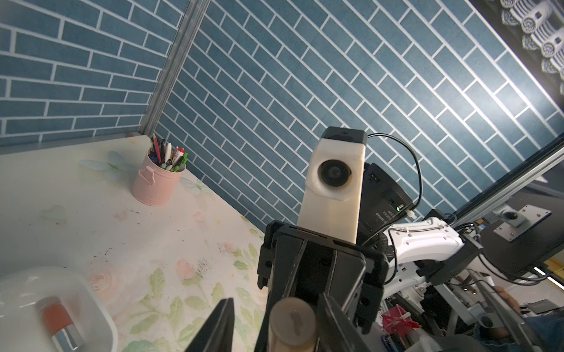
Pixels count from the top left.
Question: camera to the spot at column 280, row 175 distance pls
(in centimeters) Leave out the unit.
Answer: 71.3

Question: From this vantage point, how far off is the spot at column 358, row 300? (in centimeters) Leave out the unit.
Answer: 13.9

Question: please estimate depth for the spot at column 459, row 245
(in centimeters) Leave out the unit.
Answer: 34.5

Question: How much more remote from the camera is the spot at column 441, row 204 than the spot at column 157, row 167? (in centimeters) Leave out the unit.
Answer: 18.3

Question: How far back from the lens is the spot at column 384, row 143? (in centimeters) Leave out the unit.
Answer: 61.9

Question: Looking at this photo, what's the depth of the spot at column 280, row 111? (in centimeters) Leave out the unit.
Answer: 64.5

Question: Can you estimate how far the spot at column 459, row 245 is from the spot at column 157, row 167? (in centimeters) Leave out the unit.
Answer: 62.4

